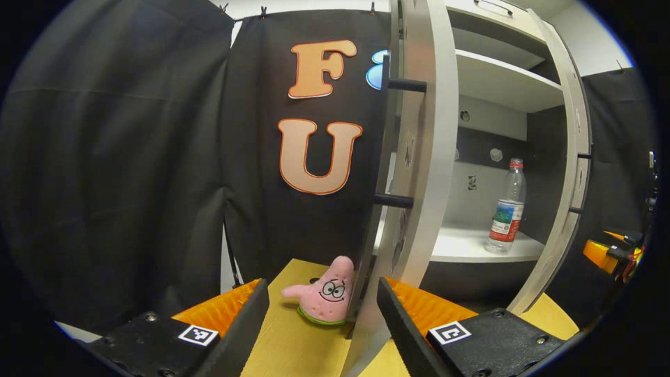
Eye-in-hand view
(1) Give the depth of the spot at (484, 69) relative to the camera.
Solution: 353 mm
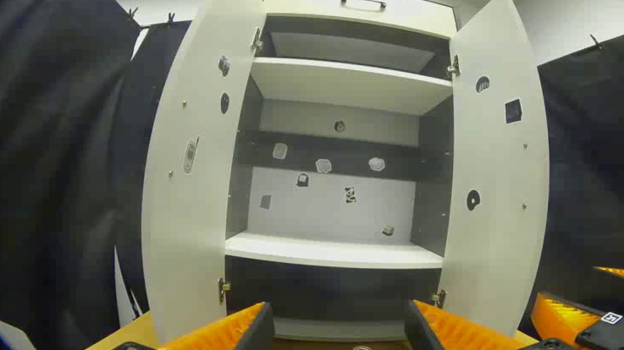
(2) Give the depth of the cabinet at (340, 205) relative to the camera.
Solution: 796 mm
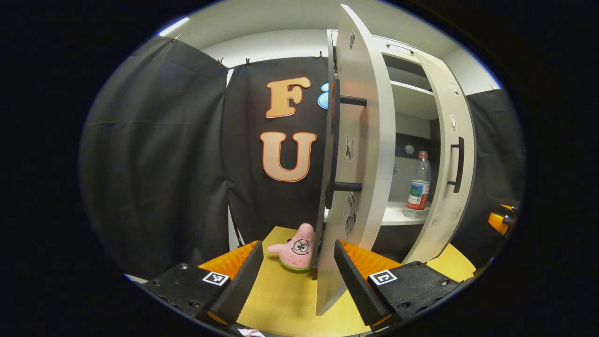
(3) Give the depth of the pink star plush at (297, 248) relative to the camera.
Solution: 472 mm
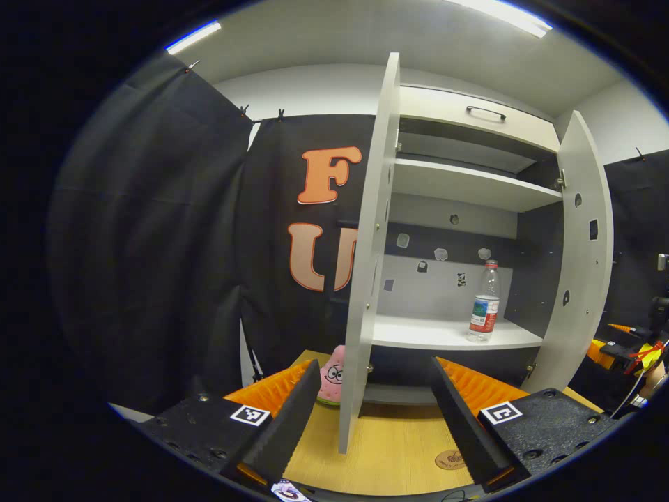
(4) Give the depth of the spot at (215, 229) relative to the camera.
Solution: 828 mm
